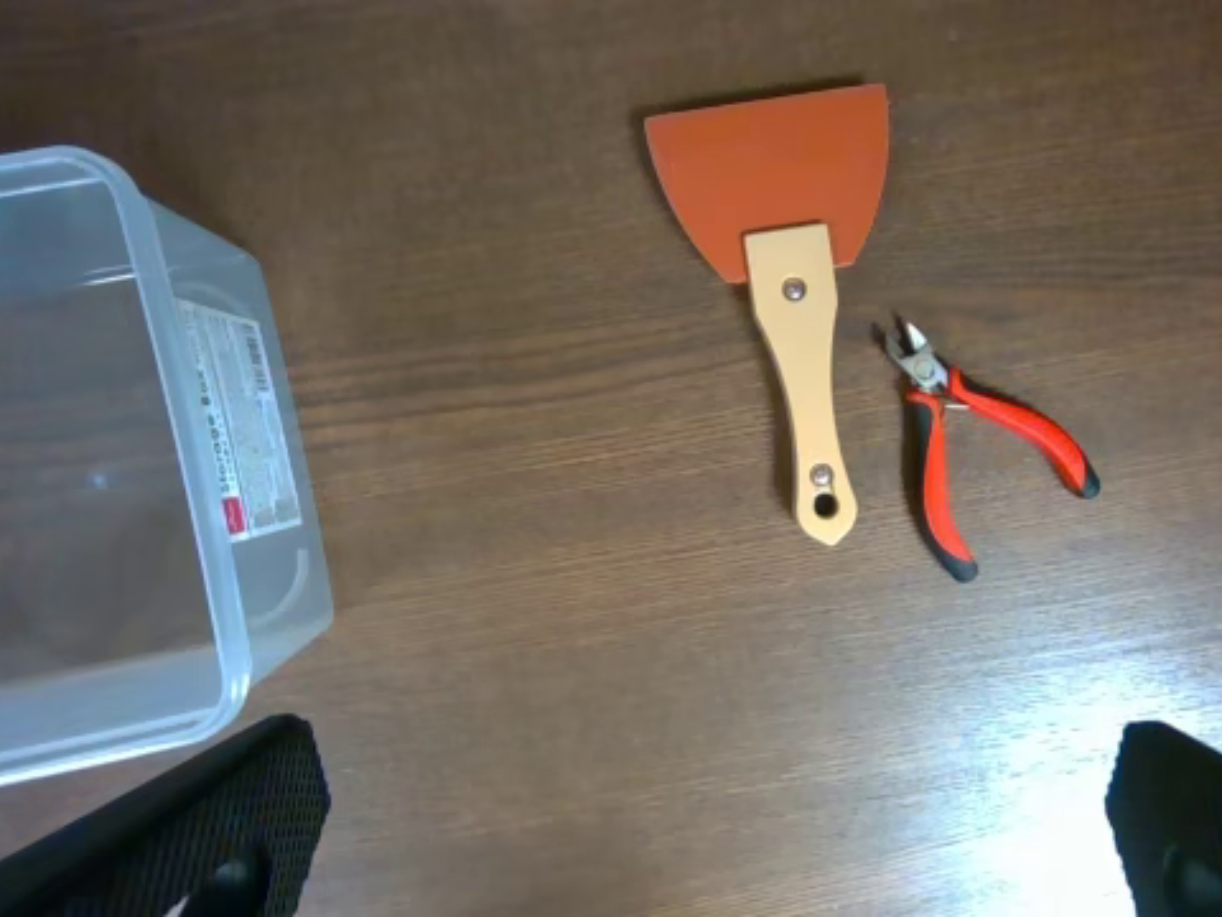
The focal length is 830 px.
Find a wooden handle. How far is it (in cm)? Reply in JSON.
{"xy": [785, 253], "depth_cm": 33.4}
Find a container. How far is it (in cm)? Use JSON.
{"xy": [118, 584], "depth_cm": 34.9}
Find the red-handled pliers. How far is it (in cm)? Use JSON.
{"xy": [945, 390], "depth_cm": 34.6}
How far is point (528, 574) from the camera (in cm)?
35.3
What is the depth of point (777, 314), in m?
0.335
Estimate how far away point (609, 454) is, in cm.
35.2
